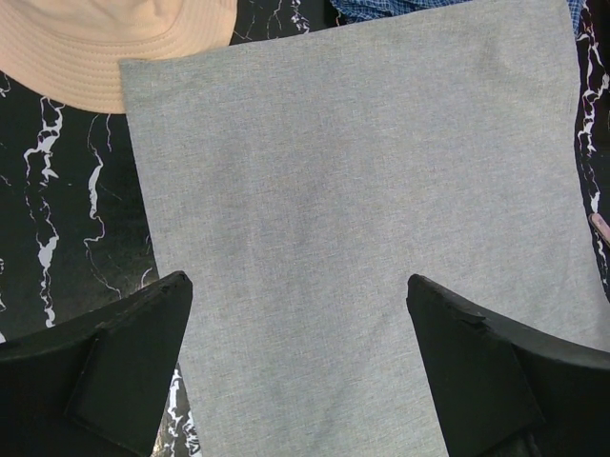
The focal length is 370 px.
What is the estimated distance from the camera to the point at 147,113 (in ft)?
1.122

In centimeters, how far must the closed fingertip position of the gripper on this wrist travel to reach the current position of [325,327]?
23.6

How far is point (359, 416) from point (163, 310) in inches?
12.50

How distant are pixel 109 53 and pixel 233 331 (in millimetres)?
265

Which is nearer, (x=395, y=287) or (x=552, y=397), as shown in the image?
(x=552, y=397)

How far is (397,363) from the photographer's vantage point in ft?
1.262

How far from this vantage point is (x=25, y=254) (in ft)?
1.036

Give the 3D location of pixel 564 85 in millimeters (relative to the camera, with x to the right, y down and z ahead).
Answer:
(300, -171, 427)

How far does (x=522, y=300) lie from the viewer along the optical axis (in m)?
0.425

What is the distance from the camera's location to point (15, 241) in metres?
0.315

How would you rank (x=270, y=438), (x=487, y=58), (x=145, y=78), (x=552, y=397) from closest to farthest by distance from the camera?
(x=552, y=397) → (x=145, y=78) → (x=270, y=438) → (x=487, y=58)

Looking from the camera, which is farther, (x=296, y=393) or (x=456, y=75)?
(x=456, y=75)

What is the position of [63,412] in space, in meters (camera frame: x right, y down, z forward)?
(-0.045, 0.034, 0.068)

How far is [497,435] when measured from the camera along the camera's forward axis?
8.4cm

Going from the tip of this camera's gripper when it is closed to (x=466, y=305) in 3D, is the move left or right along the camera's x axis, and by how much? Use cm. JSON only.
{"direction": "right", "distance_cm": 5.0}

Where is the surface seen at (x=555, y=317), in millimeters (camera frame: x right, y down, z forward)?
(293, 101, 433)

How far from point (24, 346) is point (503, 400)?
0.101 meters

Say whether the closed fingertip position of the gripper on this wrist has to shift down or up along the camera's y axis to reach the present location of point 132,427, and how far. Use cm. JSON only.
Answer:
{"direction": "down", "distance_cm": 3.3}

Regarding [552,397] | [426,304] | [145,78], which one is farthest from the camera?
[145,78]

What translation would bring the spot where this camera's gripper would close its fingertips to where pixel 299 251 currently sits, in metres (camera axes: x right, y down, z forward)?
(-0.005, 0.000, 0.222)

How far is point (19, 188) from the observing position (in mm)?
318

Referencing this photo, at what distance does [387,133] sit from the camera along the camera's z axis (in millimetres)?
402

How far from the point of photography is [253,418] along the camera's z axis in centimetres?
34.9

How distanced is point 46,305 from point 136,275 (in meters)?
0.077

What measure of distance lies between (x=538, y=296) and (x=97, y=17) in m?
0.516

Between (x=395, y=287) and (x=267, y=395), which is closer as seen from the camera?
(x=267, y=395)

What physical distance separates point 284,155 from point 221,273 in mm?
132
